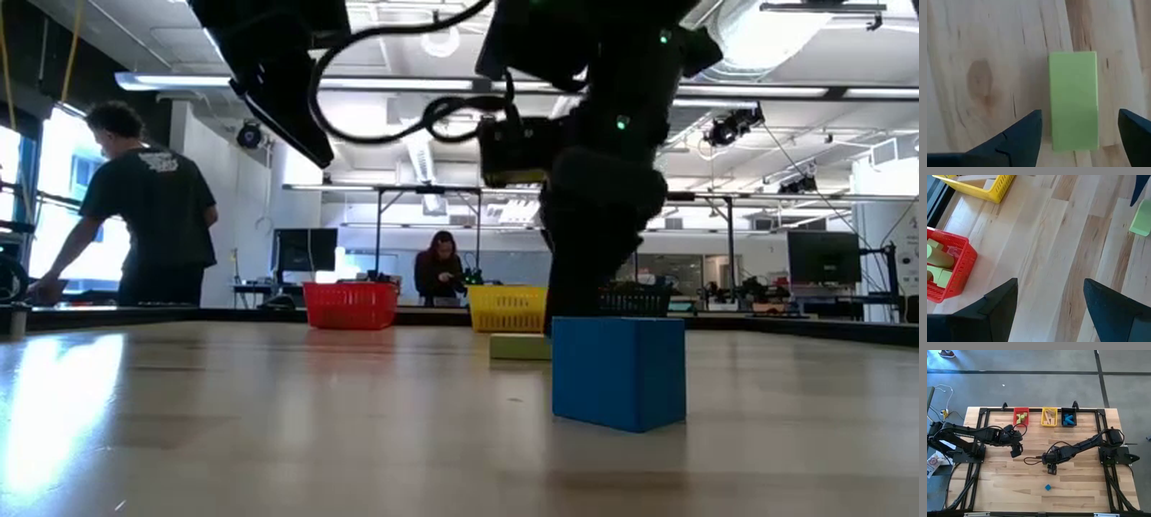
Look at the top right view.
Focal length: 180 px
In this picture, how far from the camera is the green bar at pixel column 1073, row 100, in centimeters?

10.7 centimeters.

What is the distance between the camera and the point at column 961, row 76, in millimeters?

130 millimeters.

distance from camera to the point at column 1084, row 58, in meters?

0.107 meters.

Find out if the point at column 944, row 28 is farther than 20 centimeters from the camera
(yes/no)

No.

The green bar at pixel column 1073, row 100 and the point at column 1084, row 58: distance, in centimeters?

2.6 centimeters.

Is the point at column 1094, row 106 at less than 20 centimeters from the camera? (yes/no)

Yes.

